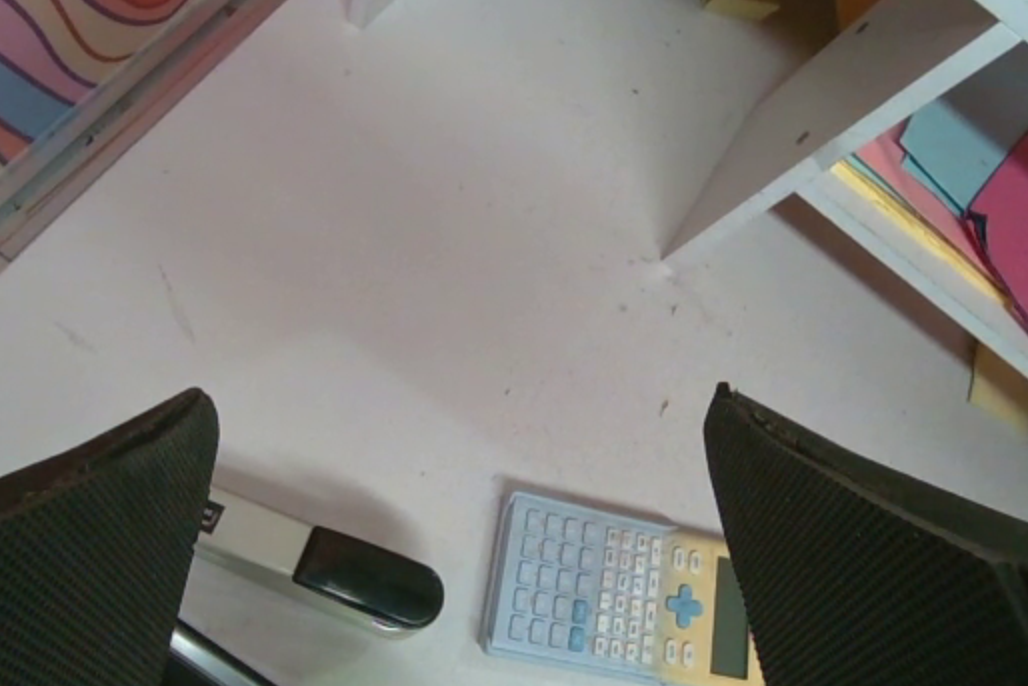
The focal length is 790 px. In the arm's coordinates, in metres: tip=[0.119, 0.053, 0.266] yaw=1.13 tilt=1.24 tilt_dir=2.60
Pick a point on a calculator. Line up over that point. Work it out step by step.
Calculator: at (599, 591)
Where the gripper would land: (306, 520)
Offset right in the picture ≈ 0.148 m
Offset up in the picture ≈ -0.033 m
Picture right, in the arm's axes = (cos(yaw), sin(yaw)) = (cos(1.13), sin(1.13)) = (0.427, 0.904)
Picture up, in the arm's axes = (-sin(yaw), cos(yaw)) = (-0.904, 0.427)
Move = offset right × picture right + offset up × picture up = 0.148 × (0.427, 0.904) + (-0.033) × (-0.904, 0.427) = (0.093, 0.120) m
Goal = tip + move = (0.119, 0.053) + (0.093, 0.120) = (0.212, 0.173) m
Length of the move = √(0.093² + 0.120²) = 0.152 m
Lined up already (within 0.02 m)? 0.152 ≥ 0.02, so no
